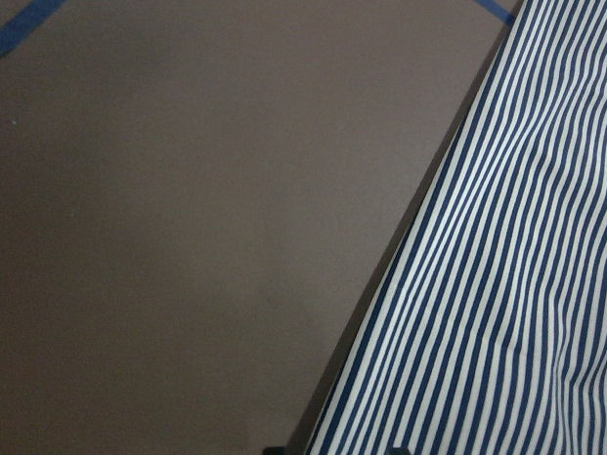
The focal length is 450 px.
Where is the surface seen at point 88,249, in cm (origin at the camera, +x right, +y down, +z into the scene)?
(-8.5, 0.9, 18.0)

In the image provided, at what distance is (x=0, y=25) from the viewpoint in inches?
7.58

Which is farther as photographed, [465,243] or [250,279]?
[465,243]

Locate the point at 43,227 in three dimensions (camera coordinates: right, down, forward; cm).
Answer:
(-10.1, 0.0, 17.7)

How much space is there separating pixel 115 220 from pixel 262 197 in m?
0.062

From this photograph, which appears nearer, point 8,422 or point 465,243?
point 8,422

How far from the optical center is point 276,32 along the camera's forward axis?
23.0 cm

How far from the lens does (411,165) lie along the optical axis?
232mm

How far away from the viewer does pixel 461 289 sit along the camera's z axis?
0.717 ft

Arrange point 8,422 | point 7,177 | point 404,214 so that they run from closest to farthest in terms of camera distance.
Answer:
point 8,422
point 7,177
point 404,214

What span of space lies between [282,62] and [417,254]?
11.6 centimetres

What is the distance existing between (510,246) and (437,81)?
98 mm

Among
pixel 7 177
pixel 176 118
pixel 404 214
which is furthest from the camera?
pixel 404 214

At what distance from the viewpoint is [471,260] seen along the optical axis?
0.736 feet

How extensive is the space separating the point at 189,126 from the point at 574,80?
23.6 cm

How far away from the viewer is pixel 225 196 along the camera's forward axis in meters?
0.201

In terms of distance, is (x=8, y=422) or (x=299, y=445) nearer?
(x=8, y=422)

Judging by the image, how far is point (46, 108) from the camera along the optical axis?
0.189 meters

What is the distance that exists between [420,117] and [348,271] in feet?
0.313

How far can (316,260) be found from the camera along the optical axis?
0.205 metres

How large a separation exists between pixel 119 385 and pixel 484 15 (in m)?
0.279

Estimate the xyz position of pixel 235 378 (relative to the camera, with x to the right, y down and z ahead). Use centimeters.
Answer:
(-2.7, 6.1, 18.3)

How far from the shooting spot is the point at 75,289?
6.89 inches
